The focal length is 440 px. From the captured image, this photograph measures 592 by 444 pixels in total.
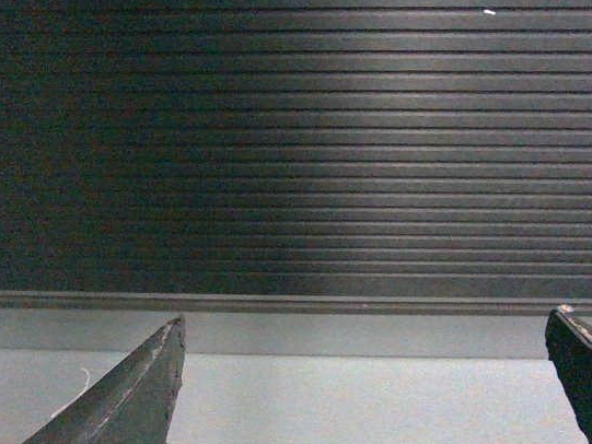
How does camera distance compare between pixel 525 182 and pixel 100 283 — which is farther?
pixel 100 283

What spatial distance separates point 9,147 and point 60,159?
68mm

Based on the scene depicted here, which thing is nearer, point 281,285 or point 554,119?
point 554,119

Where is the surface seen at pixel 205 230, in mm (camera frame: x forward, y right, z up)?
(634, -128, -12)

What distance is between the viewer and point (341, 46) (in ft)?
1.639

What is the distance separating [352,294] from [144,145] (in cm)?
36.3

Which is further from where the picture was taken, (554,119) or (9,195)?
(9,195)

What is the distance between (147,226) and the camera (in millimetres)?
641

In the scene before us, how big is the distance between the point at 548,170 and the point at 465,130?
0.403ft

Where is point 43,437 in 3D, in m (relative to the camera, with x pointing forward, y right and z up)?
(0.068, -0.038, -0.033)

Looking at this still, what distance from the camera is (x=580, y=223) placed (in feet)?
1.888

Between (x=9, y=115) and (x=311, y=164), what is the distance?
0.389 m

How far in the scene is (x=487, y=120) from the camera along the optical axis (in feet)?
1.717

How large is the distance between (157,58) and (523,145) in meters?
0.456

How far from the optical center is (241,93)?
0.540 m

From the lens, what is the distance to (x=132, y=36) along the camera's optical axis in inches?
20.40

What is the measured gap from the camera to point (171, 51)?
522 mm

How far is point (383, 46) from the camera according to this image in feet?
1.622

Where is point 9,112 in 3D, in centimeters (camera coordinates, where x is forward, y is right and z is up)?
(57.9, -36.2, 13.9)

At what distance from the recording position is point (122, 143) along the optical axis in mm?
583

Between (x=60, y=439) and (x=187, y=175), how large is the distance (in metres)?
0.548
